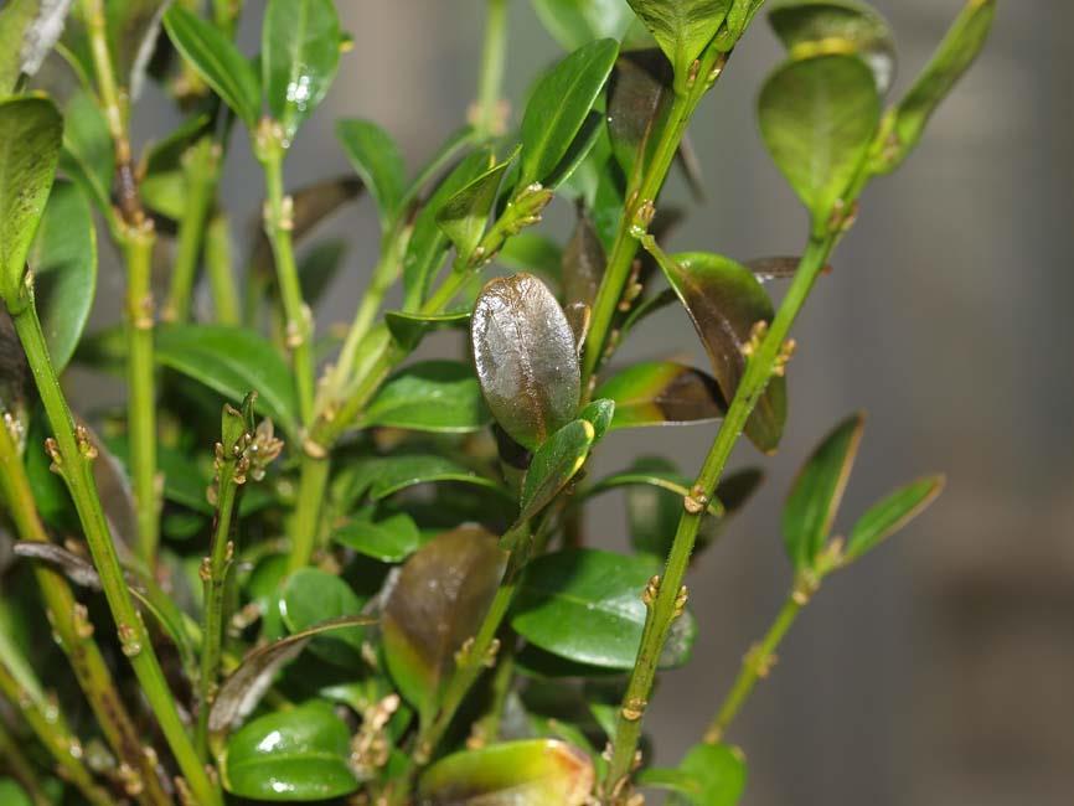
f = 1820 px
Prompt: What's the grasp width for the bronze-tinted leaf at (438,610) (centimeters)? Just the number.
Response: 1.0

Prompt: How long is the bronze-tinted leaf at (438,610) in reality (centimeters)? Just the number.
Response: 2.0

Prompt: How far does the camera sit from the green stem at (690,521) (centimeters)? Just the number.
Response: 17.8

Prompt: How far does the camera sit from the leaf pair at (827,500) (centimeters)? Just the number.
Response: 22.4

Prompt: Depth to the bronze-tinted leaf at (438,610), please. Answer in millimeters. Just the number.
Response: 195

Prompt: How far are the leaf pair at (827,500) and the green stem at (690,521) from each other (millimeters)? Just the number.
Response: 50

